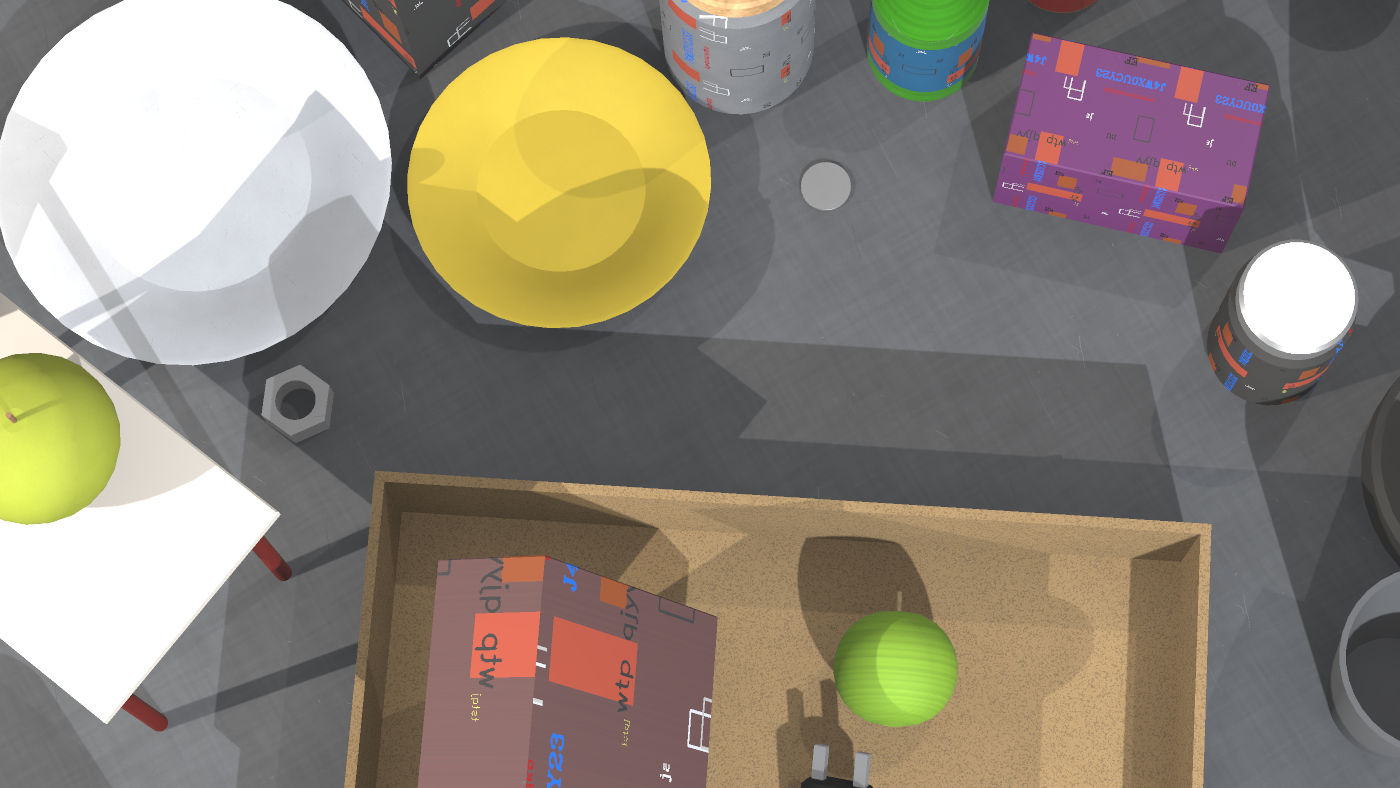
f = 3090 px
Q1. Give me the width of the nut, please.
A1. 0.04 meters

Q2. In this image, is the box at x=1131, y=143 narrower than 0.16 meters? (Y/N)
A2. Y

Q3. distance from camera to the nut?
A3. 1.56 meters

